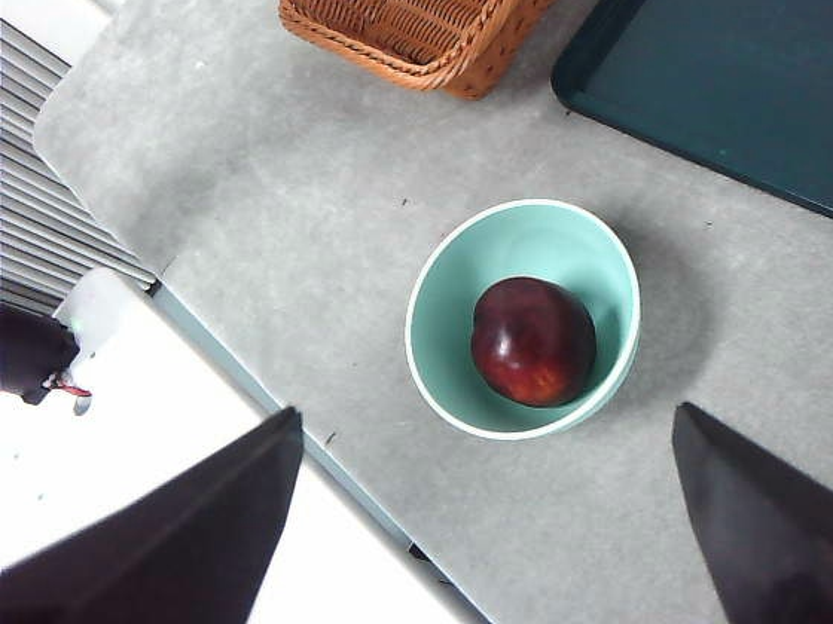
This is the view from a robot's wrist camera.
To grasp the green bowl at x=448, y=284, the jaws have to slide left.
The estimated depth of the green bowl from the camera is 36 cm.
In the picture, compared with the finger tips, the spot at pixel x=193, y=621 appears lower.
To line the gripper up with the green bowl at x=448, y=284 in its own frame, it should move 2 cm left and 7 cm down.
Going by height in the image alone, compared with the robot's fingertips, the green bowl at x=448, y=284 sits higher.
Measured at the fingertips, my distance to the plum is 19 cm.
